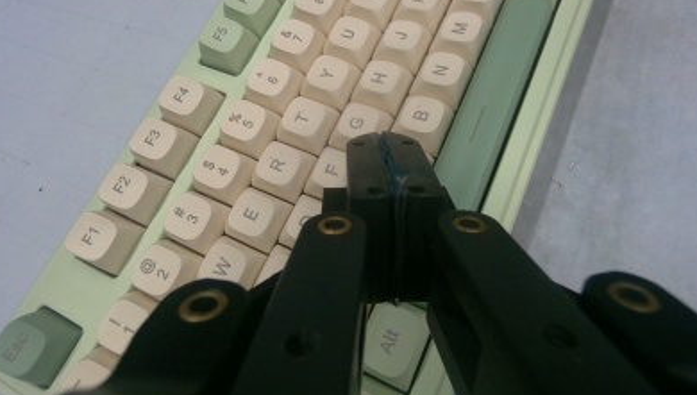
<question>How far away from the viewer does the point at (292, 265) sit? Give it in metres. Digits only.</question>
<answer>0.067</answer>
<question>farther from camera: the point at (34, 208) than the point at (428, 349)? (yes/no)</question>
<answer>yes</answer>
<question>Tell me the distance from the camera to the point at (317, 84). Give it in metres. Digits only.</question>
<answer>0.138</answer>
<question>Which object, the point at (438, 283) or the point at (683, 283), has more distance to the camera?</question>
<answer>point at (683, 283)</answer>
